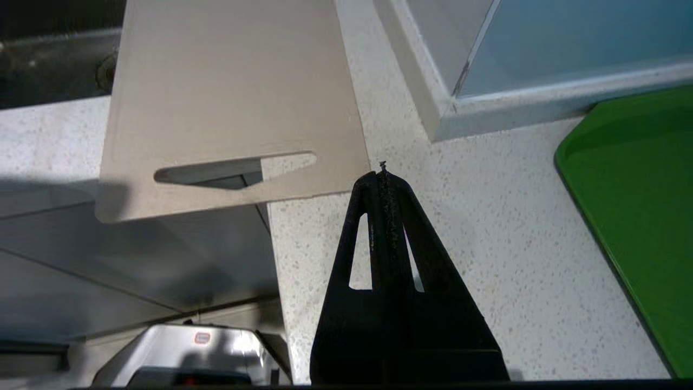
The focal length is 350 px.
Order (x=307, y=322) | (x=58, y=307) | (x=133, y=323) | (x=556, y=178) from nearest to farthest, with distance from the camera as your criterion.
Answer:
(x=307, y=322)
(x=556, y=178)
(x=58, y=307)
(x=133, y=323)

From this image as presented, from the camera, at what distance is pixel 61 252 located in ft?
1.59

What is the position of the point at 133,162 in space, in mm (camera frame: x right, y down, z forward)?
(-207, -33, 337)

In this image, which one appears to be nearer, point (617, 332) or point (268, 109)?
point (617, 332)

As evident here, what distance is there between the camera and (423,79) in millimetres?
345

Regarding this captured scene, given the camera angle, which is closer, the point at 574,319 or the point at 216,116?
the point at 574,319

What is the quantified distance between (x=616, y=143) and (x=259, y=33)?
0.42 m

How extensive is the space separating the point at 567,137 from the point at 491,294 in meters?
0.19

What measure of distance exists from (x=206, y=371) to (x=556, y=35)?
915mm

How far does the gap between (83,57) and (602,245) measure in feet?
2.91

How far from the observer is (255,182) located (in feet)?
1.16

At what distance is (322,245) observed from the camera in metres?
0.31

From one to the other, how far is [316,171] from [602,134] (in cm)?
30.2

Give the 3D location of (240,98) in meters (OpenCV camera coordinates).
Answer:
(-0.115, -0.105, 0.373)

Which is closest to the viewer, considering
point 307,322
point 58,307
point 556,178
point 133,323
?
point 307,322

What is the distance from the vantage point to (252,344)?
0.85 metres

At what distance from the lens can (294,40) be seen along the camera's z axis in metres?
0.41

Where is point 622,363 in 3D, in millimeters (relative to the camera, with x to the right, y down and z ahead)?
(220, 133, 277)

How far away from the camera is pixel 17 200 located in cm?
33.0

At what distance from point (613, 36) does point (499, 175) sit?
150 millimetres

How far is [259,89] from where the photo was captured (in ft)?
1.25

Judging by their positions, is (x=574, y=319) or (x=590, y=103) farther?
(x=590, y=103)

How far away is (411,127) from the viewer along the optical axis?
0.37 metres
